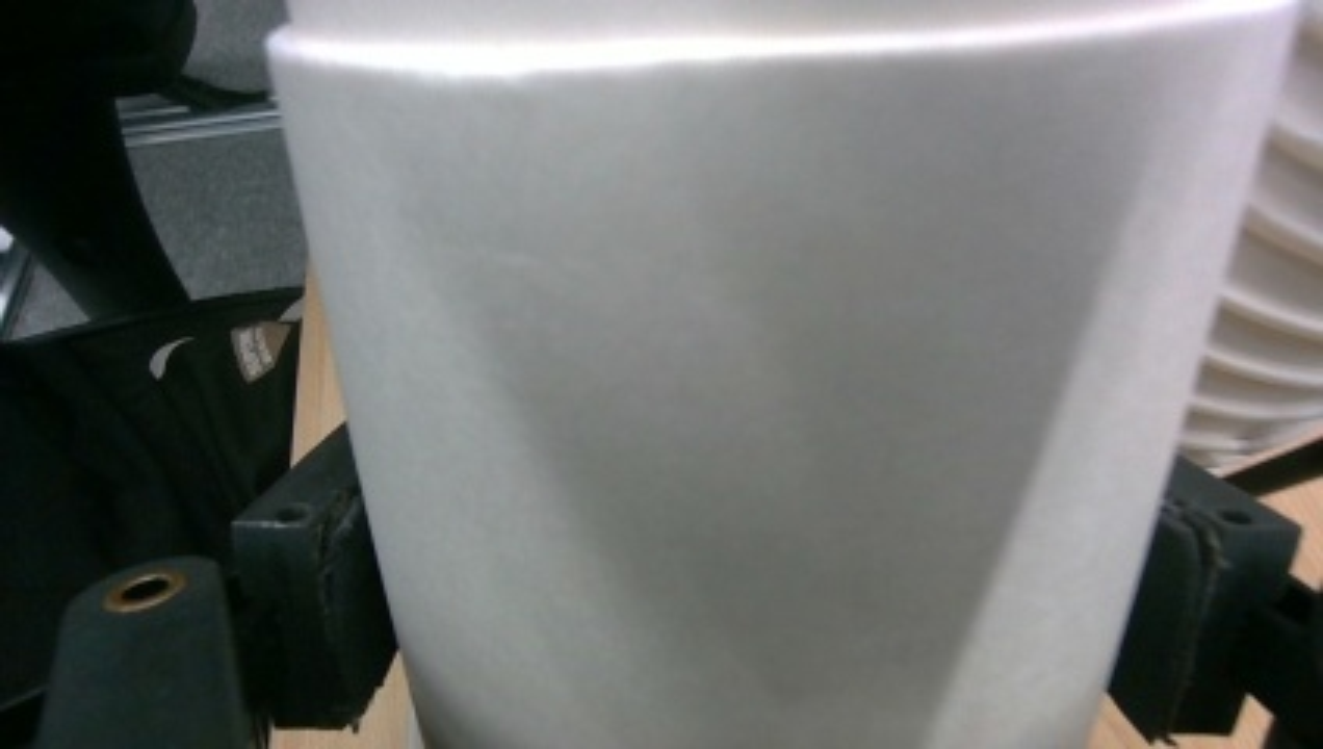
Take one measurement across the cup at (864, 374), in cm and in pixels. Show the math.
Actual size: about 6.8 cm
Opposite edges: (341, 374), (1193, 374)
Size in the image = 1193 - 341 = 852 px
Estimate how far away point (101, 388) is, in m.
0.292
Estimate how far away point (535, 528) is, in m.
0.051
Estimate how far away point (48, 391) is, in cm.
27.7
